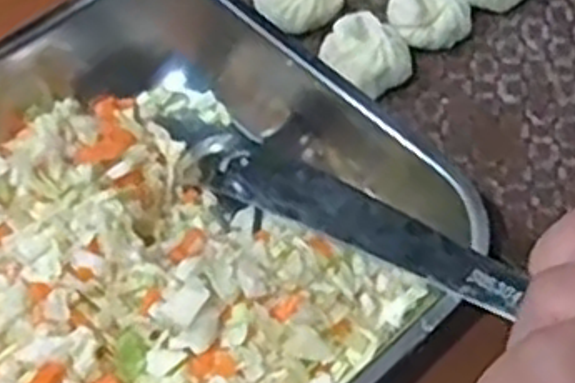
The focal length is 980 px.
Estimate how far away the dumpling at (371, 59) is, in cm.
37.8
